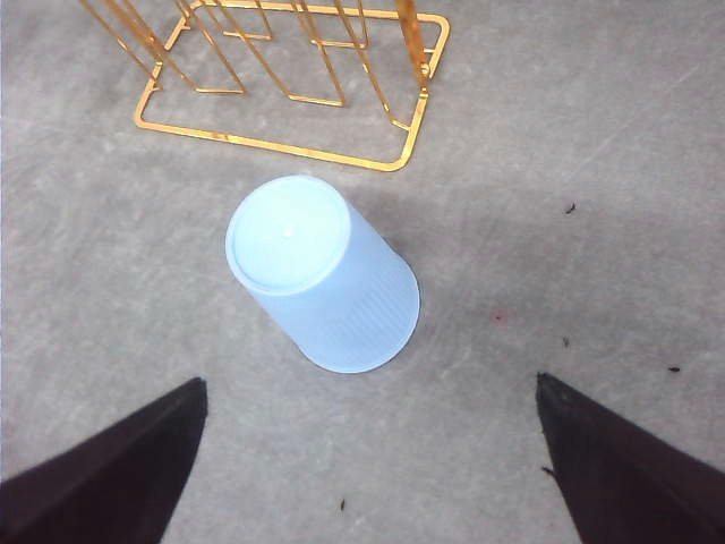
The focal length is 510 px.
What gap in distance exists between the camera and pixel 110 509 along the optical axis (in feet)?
0.28

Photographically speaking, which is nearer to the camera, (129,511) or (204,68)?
(129,511)

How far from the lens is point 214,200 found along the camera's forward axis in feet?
1.20

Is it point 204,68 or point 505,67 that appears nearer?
point 505,67

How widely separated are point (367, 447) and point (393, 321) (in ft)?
0.24

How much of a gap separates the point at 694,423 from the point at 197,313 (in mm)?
289

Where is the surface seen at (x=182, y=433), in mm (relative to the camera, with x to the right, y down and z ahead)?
(-40, 34, 109)

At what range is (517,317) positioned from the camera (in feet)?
0.95

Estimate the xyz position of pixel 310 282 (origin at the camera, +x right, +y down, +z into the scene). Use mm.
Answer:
(-25, 5, 205)

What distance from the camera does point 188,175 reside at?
14.88 inches

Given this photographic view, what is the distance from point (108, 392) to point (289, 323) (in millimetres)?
171

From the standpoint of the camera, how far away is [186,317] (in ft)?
1.11

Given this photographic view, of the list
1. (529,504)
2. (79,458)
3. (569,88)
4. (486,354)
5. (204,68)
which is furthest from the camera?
(204,68)

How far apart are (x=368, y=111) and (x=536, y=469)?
0.823 ft

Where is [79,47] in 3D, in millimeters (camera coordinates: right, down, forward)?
(-260, -199, 457)

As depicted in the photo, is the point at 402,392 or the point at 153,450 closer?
the point at 153,450

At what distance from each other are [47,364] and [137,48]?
27.0 centimetres

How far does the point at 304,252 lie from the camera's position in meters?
0.21

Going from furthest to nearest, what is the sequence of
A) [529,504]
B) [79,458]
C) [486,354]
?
[486,354] > [529,504] > [79,458]

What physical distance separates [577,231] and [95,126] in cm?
37.5

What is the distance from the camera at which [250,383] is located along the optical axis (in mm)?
311

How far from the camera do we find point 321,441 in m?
0.29

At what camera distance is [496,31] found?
36.0 centimetres
